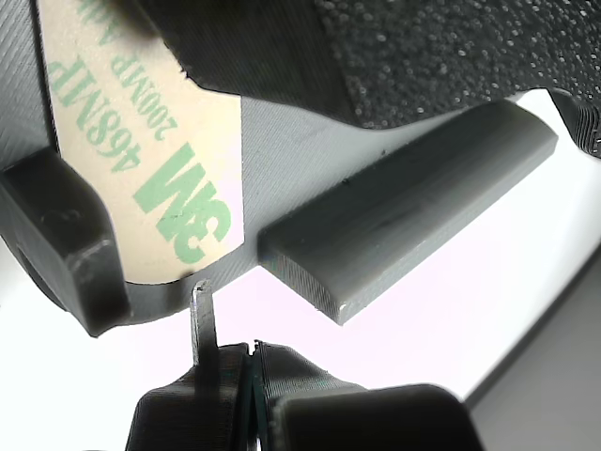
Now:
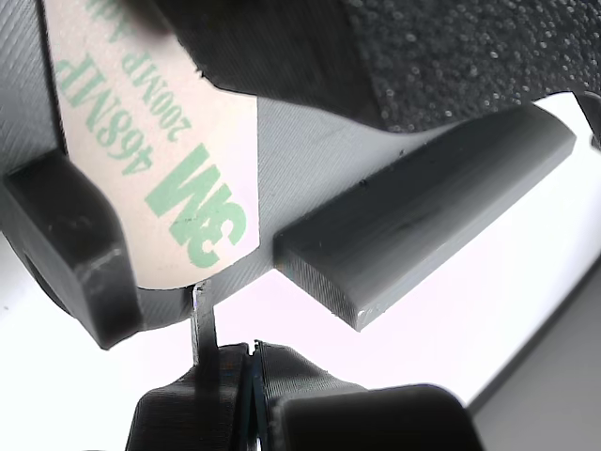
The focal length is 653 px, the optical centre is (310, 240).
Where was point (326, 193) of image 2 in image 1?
[309, 191]
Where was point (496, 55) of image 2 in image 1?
[464, 54]
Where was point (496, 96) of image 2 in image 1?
[466, 93]
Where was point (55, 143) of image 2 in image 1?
[48, 141]
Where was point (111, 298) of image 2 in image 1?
[100, 287]
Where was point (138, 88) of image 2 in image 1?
[126, 89]
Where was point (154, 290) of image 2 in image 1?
[142, 285]
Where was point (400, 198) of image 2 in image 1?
[382, 197]
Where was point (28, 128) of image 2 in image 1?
[22, 126]
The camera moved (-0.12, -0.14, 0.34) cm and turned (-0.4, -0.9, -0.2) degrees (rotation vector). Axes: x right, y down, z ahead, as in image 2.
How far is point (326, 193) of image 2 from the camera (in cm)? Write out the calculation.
Same point in image 1: (309, 191)
Lens distortion: small
Corrected for the turn = (309, 191) rotated by (0.4, 0.9, 0.2) degrees = (319, 186)
Shift in x = 319 - 326 = -7 px, too small to triangulate
Depth by eye ≈ 12.4 cm
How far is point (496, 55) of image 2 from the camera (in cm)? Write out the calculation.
Same point in image 1: (464, 54)
Lens distortion: too large to triangulate
Depth by eye ≈ 5.5 cm
